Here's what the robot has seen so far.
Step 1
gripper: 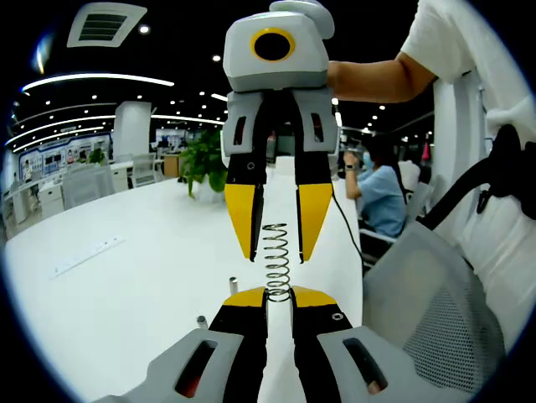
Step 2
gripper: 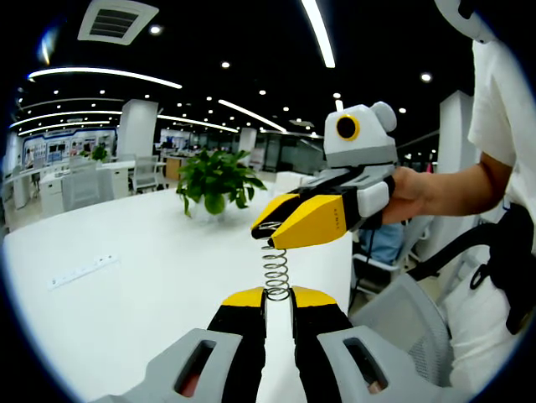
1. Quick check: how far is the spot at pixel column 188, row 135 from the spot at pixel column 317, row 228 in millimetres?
They're about 6656 millimeters apart.
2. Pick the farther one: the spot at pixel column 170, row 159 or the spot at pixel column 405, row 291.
The more distant is the spot at pixel column 170, row 159.
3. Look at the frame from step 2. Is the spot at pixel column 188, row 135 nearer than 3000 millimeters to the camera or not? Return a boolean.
false
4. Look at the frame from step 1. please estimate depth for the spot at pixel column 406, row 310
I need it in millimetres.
Estimated at 176 millimeters.
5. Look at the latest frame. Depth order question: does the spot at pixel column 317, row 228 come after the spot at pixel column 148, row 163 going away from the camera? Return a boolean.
false
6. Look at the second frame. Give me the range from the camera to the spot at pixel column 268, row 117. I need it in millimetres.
Estimated at 5311 millimeters.
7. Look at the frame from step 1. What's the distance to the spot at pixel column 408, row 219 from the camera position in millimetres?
It's roughly 946 millimeters from the lens.
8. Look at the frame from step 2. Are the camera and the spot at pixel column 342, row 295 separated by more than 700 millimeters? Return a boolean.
false
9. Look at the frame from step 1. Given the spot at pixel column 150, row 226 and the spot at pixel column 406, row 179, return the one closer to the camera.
The spot at pixel column 150, row 226 is nearer the lens.
